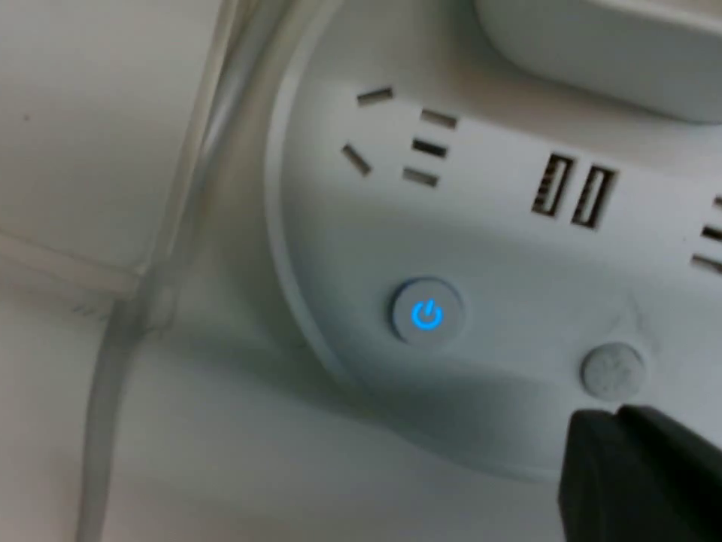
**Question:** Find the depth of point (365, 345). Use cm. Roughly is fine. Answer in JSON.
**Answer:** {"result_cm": 15}

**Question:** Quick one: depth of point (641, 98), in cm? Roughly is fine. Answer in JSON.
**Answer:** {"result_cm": 13}

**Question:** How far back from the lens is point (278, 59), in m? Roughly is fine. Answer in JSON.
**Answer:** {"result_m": 0.16}

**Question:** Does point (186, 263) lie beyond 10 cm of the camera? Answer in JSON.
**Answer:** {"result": true}

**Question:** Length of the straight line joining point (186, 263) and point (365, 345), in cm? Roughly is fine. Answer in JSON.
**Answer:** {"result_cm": 6}

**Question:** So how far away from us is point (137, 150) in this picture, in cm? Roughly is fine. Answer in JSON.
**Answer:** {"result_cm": 14}

